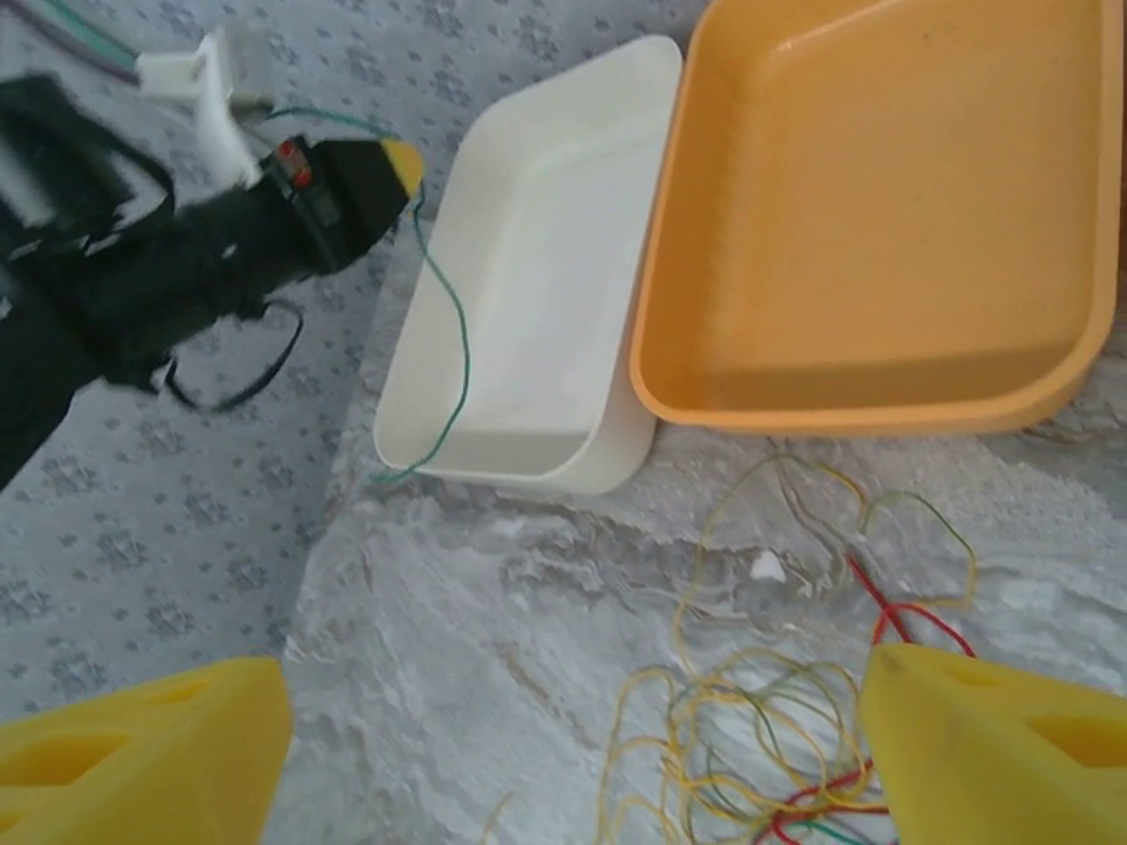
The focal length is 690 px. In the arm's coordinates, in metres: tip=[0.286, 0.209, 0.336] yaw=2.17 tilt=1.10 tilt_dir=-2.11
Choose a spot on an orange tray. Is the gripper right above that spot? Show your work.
Orange tray: pixel (883, 250)
Going straight down, the gripper lands at: (1022, 756)
Offset right in the image ≈ 0.010 m (measured in the arm's xy plane; from this camera angle, the point appears left of the landing spot)
Offset up in the image ≈ 0.284 m
Image right, in the arm's axes = (cos(yaw), sin(yaw)) = (cos(2.17), sin(2.17)) = (-0.564, 0.826)
Image up, in the arm's axes = (-sin(yaw), cos(yaw)) = (-0.826, -0.564)
Move = offset right × image right + offset up × image up = 0.010 × (-0.564, 0.826) + 0.284 × (-0.826, -0.564) = (-0.240, -0.152) m
New position = tip + move = (0.286, 0.209) + (-0.240, -0.152) = (0.046, 0.057) m
Length of the move = √((-0.240)² + (-0.152)²) = 0.284 m
Lined up (within 0.02 m)? 0.284 ≥ 0.02, so no
